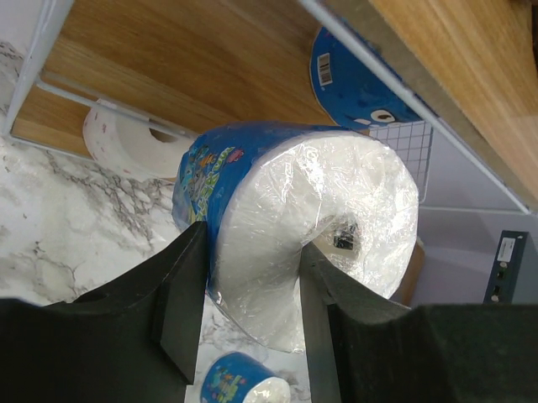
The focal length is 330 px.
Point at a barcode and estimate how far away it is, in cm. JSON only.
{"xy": [324, 60], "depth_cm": 28.4}
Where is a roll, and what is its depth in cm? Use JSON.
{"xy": [139, 153], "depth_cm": 32.5}
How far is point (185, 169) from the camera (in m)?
0.193
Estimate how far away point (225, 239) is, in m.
0.128
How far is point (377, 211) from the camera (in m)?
0.155
